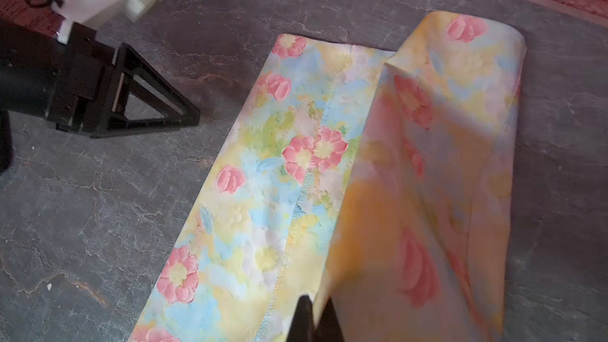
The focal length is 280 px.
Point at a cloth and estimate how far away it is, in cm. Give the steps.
Location: (327, 185)
Edges: (196, 201), (508, 227)
Size in the image = sqrt((508 - 196)^2 + (227 - 201)^2) = 313 px
Real size: about 30.0 cm
Depth = focal length * real size / size in the image = 280 * 30.0 / 313 = 26.8 cm
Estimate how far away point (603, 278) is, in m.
0.22
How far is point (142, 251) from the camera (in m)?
0.31
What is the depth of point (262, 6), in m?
0.40
